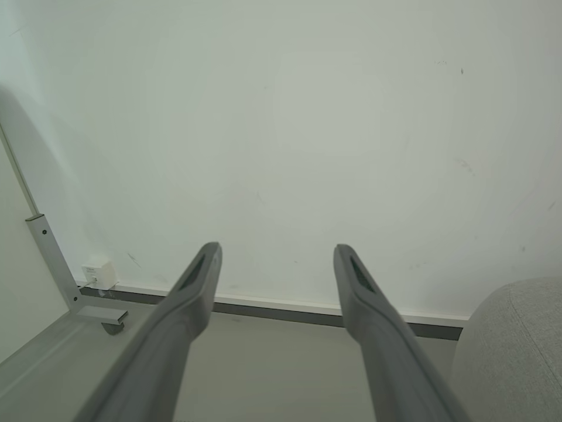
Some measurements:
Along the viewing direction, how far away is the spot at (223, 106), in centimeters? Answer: I'd estimate 63.1 cm.
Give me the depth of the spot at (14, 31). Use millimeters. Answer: Roughly 715 mm from the viewpoint.
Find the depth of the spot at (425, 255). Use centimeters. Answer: Roughly 61.8 cm.
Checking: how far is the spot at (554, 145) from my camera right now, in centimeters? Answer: 48.0 cm, roughly.
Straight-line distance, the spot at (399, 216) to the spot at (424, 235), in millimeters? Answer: Around 68 mm.
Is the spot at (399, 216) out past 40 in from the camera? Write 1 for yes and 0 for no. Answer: 0
